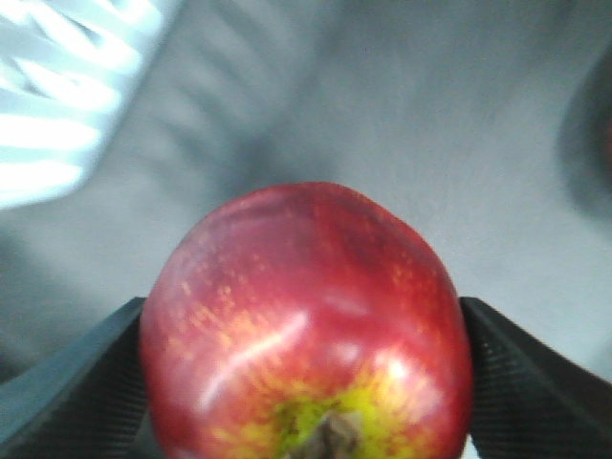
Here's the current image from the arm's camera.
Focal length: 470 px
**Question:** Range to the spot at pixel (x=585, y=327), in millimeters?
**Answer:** 200

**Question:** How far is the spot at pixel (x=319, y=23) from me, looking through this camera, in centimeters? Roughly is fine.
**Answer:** 20

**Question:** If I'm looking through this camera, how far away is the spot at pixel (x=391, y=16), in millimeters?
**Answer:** 197

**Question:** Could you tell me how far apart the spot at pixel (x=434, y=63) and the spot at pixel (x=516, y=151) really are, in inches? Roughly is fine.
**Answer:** 2

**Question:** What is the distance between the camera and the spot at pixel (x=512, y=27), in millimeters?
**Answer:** 193

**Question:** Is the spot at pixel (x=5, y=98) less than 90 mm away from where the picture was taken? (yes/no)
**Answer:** No.

